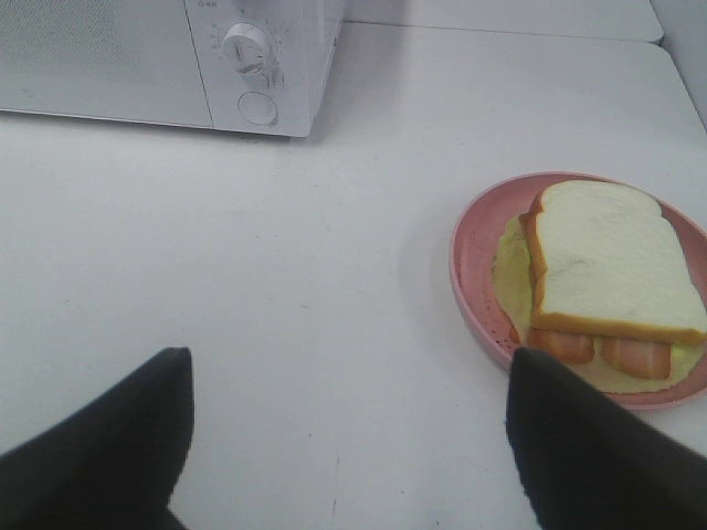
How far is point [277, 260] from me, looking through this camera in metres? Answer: I'd estimate 0.450 metres.
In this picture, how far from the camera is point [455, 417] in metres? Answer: Its depth is about 0.366 metres.
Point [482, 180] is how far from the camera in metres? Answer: Point [482, 180] sits about 0.511 metres away.
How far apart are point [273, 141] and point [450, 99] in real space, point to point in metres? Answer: It comes to 0.195 metres.
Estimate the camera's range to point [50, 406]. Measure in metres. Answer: Roughly 0.371 metres from the viewpoint.
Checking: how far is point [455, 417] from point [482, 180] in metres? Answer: That's roughly 0.232 metres.
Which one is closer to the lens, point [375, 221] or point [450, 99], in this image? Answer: Point [375, 221] is the nearer one.
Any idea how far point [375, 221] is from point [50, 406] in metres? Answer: Around 0.276 metres, point to point.
